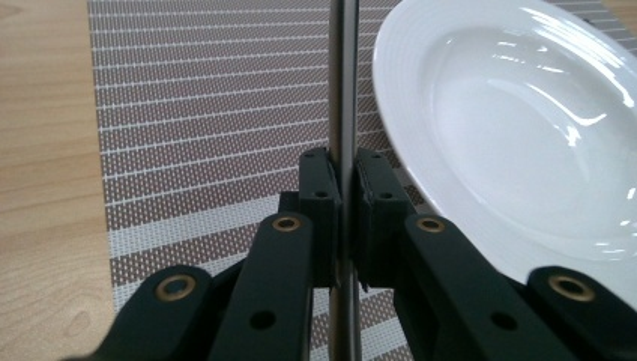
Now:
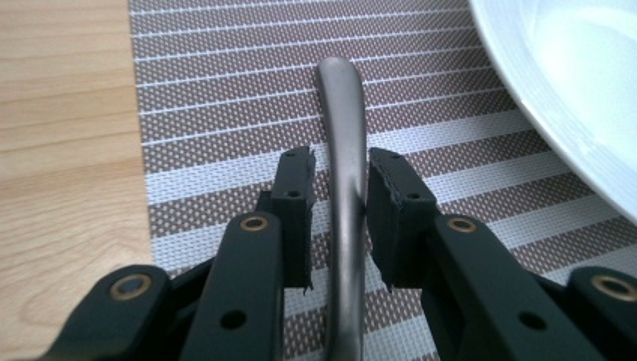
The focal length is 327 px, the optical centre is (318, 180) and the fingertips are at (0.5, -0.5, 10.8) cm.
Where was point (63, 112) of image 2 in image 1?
[33, 178]
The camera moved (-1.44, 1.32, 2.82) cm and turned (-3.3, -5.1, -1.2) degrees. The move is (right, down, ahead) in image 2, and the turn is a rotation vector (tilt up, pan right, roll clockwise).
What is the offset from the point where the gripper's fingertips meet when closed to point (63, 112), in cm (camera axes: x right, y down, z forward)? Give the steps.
In image 1: (33, 178)
Lens distortion: small
With the camera's turn undone = (33, 178) rotated by (3.3, 5.1, 1.2) degrees = (80, 155)
Parallax in y = 155 - 112 = 43 px
Pixels from centre = 155 - 180 = -25 px
Depth = (focal length · move down - pixels from centre · move ahead) / parallax = (327 · 1.32 - (-25) · 2.82) / 43 = (431.64 - (-70.5)) / 43 = 502.14 / 43 = 11.7 cm
Right of the camera = (x - centre x) · depth / focal length = (63 - 318) · 11.7 / 327 = -9.1 cm
Down from the camera = (y - centre y) · depth / focal length = (112 - 180) · 11.7 / 327 = -2.4 cm
Offset = (right, down, depth) - fingertips = (-9.1, -2.4, 11.7) - (0.5, -0.5, 10.8) = (-9.6, -1.9, 0.9) cm
Would the fingertips close on that exact spot? no
